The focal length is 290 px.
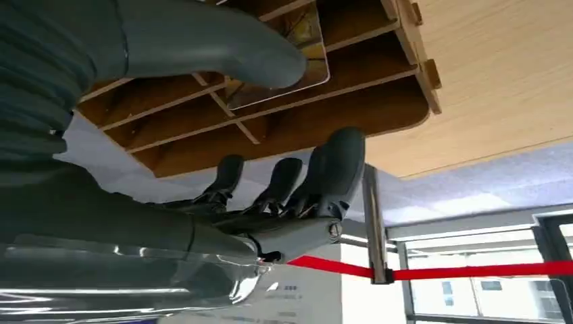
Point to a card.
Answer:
(316, 68)

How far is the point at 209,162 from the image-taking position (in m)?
0.238

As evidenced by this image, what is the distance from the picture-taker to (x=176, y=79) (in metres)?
0.210

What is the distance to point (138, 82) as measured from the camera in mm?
231
